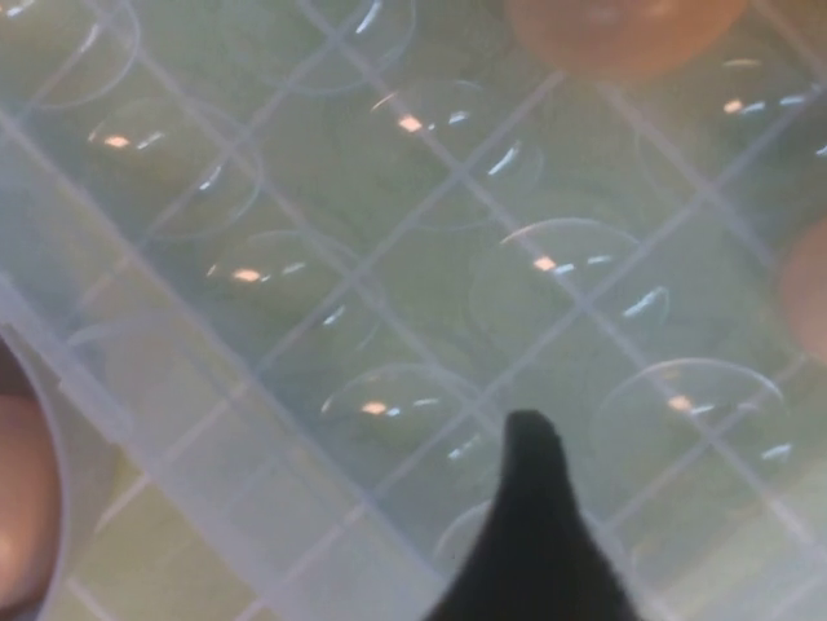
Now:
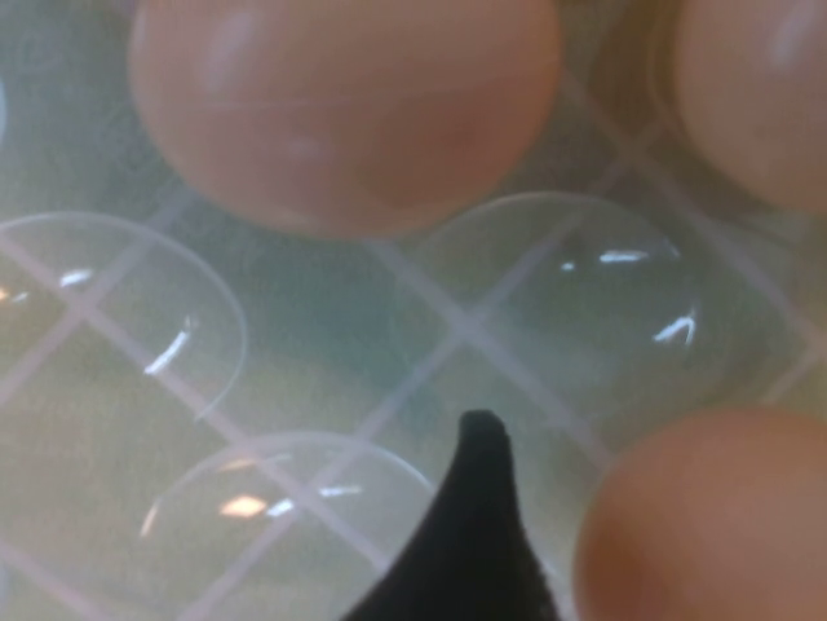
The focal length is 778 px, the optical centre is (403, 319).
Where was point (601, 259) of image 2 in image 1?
[819, 151]
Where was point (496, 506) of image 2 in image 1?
on the gripper
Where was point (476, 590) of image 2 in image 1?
on the gripper
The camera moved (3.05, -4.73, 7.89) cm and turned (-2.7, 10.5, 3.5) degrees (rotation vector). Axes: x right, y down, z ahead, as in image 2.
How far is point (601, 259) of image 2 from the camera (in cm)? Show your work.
Match in image 1: (819, 151)
Lens distortion: small
Corrected for the turn = (819, 151) rotated by (2.7, -10.5, -3.5) degrees = (643, 107)
Disparity in y = 107 − 259 = -152 px
Pixels from centre = 107 − 319 = -212 px
Depth = (focal length × move down − pixels from centre × move ahead) ÷ disparity = (778 × (-4.73) − (-212) × 7.89) ÷ (-152) = (-3679.94 − (-1672.68)) ÷ (-152) = -2007.26 ÷ (-152) = 13.2 cm
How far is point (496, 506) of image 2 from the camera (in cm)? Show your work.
Match in image 1: it moves with the camera, so can't triangulate
Depth ≈ 8.4 cm
